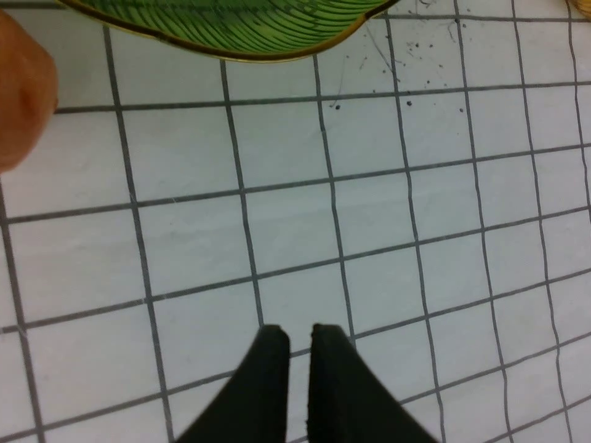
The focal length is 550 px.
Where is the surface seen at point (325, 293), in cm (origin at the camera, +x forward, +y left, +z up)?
(26.9, -1.5, -3.5)

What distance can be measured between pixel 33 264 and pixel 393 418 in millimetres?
173

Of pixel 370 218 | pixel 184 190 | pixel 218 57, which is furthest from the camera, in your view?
pixel 370 218

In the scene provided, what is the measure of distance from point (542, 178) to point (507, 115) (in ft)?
0.153

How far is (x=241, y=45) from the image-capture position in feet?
0.707

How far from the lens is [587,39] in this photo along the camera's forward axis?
0.367 meters

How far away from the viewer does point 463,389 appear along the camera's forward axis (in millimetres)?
309

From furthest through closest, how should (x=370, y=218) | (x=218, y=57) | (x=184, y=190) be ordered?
1. (x=370, y=218)
2. (x=184, y=190)
3. (x=218, y=57)

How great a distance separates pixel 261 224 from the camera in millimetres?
254

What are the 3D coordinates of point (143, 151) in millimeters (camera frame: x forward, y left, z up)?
(229, 63, 29)

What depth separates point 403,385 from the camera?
0.290m

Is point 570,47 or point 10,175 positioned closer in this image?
point 10,175

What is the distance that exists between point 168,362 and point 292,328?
59 millimetres

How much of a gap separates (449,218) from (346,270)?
0.236 feet

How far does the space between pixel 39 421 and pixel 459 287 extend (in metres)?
0.217

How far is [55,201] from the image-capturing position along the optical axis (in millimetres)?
214

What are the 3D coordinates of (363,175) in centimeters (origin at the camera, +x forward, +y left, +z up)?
(28.1, -3.4, 2.3)

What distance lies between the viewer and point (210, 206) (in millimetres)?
243

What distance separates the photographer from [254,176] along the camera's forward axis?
9.96 inches

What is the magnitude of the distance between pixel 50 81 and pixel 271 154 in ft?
0.350

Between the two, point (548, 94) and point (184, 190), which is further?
point (548, 94)

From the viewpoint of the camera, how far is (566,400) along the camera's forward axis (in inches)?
13.75
